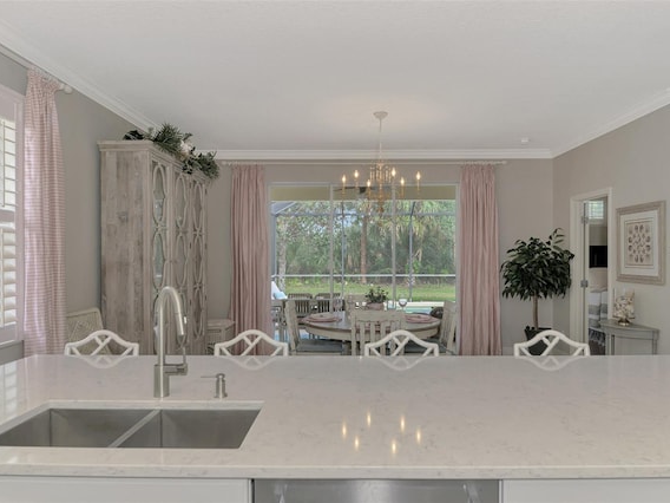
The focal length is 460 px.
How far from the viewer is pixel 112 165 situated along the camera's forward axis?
3.73 meters

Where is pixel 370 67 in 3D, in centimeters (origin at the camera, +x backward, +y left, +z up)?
(-319, -25, 127)

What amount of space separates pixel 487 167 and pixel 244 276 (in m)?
3.46

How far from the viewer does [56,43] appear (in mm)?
2868

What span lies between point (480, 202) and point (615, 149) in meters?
1.70

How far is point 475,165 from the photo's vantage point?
6.01 meters

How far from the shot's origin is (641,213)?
416cm

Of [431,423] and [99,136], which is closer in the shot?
[431,423]

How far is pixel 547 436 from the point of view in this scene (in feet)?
3.93

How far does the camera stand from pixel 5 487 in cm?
109

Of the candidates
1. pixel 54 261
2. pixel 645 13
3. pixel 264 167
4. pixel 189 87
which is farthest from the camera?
pixel 264 167

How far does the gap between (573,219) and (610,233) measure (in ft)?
3.06

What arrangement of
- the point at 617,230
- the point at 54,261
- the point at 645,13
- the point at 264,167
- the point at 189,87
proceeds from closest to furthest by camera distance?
the point at 645,13 → the point at 54,261 → the point at 189,87 → the point at 617,230 → the point at 264,167

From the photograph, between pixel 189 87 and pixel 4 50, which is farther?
pixel 189 87

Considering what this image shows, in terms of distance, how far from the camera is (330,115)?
4336mm

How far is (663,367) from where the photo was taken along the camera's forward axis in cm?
190

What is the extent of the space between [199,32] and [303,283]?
4049 millimetres

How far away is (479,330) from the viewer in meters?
5.98

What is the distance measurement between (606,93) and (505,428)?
357 centimetres

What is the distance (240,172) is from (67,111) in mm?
2701

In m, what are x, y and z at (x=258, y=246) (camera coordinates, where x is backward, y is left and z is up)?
(-6.00, 0.99, 0.07)

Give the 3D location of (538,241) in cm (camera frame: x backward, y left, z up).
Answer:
(-579, -255, 13)
